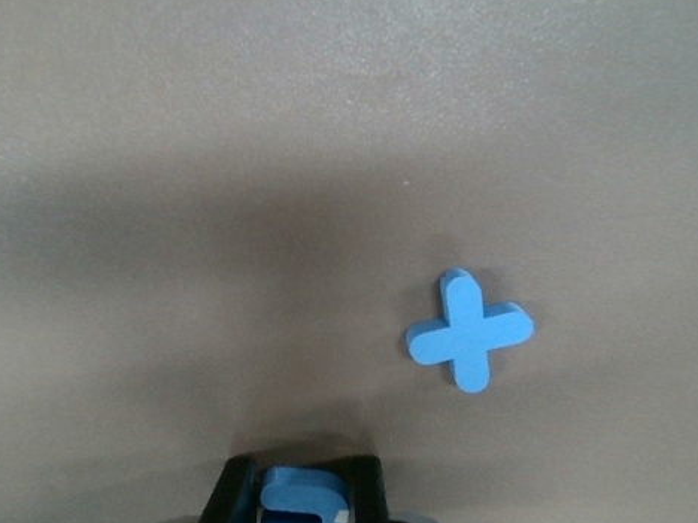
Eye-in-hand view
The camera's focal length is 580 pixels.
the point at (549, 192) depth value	13.7 centimetres.
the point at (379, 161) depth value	13.5 centimetres.
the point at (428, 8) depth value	12.8 centimetres.
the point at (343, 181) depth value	13.6 centimetres.
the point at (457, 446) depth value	15.2 centimetres.
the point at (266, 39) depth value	12.9 centimetres.
